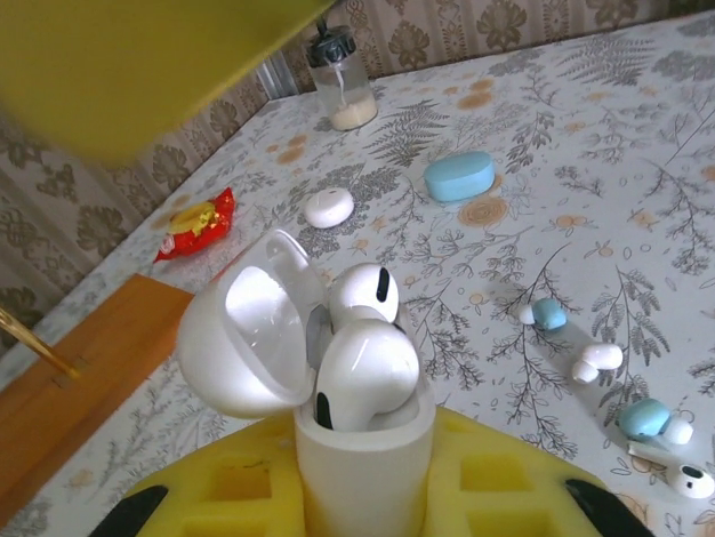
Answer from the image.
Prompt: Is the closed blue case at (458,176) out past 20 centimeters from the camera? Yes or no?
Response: yes

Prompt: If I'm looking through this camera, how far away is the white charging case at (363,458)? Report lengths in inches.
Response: 2.2 inches

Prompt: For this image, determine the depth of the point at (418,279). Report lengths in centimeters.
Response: 33.2 centimeters

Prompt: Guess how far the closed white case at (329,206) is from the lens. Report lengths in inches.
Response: 16.4 inches

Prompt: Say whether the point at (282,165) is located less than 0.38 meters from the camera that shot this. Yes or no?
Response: no

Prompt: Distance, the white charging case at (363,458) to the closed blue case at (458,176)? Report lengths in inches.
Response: 13.3 inches

